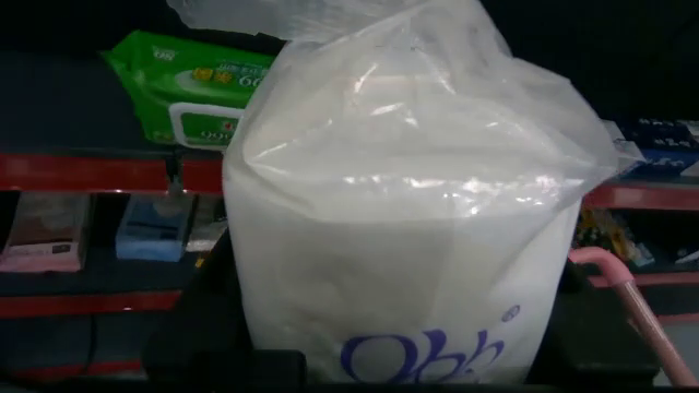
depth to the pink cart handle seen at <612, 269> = 20 in
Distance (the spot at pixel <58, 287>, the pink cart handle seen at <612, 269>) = 36 in
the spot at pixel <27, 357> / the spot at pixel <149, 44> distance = 41 in
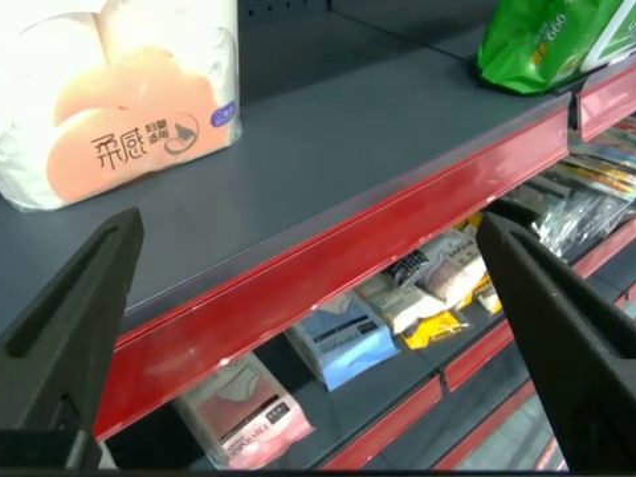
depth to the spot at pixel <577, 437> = 3 in
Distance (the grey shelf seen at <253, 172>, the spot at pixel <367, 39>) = 11 in
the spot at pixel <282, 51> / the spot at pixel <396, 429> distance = 21 in
